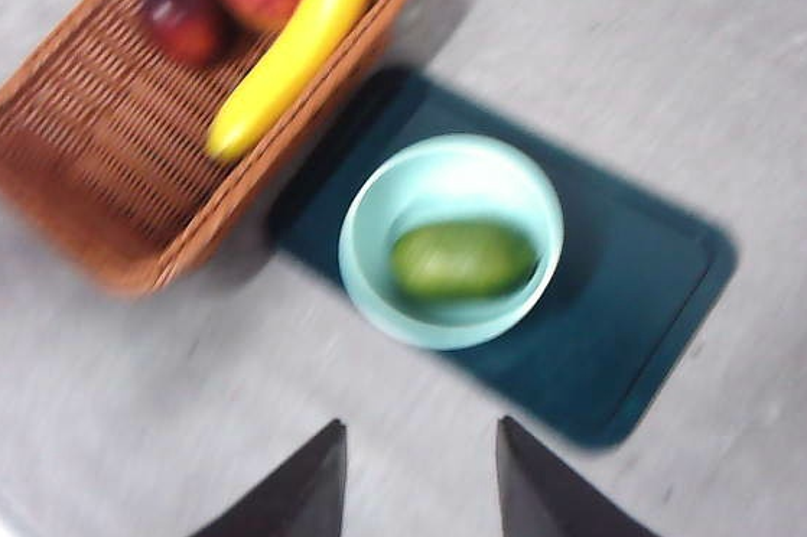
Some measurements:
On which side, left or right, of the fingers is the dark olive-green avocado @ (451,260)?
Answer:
Right
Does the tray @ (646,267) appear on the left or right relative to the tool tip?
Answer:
Right
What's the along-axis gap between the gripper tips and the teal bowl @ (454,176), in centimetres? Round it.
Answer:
28 centimetres
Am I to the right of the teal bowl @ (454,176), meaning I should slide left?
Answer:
Nope
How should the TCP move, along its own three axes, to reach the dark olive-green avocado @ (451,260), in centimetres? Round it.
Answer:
Right: 2 centimetres, down: 5 centimetres and forward: 23 centimetres
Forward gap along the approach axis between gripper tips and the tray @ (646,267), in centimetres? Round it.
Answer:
27 centimetres
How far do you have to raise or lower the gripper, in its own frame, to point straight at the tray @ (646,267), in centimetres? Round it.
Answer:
Down: 6 centimetres
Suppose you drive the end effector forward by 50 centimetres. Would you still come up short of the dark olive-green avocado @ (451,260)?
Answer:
Nope
